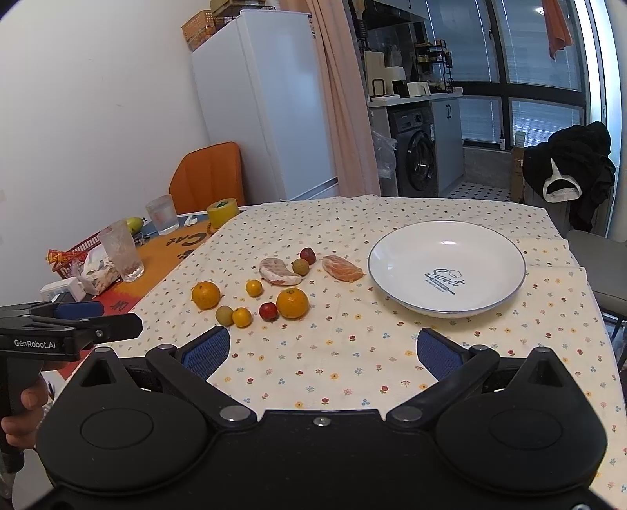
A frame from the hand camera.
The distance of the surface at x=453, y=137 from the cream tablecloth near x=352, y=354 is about 257.5 centimeters.
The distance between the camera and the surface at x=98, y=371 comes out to 6.6 centimeters.
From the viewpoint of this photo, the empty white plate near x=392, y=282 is 36.8 centimeters away.
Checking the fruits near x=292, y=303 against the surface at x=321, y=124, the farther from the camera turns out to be the surface at x=321, y=124.
